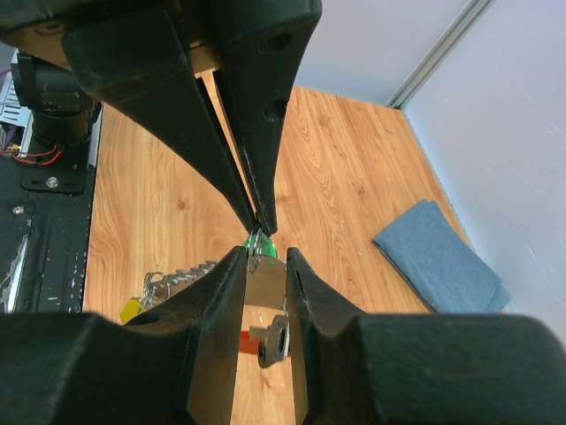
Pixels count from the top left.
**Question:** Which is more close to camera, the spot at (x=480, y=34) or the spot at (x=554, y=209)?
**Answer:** the spot at (x=554, y=209)

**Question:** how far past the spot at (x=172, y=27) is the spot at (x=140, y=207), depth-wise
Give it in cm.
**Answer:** approximately 40.8 cm

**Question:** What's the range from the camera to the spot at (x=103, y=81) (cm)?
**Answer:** approximately 6.8 cm

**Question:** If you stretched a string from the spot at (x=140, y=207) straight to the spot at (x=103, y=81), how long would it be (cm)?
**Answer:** approximately 43.9 cm

